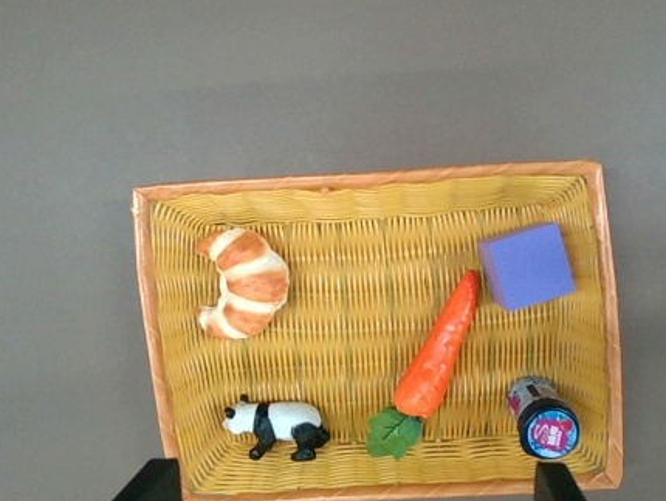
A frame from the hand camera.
Distance of the croissant at 254,275 from the lens? Give it in inches. Answer in a sentence.
=> The estimated depth of the croissant at 254,275 from the camera is 20.3 inches.
Does the width of the basket at 378,247 exceed 20 inches? Return a boolean.
=> False
The basket at 378,247 — how long is it? Give it in inches. Answer in a sentence.
=> The estimated length of the basket at 378,247 is 15.6 inches.
Give me the range from the camera to the basket at 378,247. Give it in inches. Answer in a sentence.
=> In this image, the depth of the basket at 378,247 is roughly 22.1 inches.
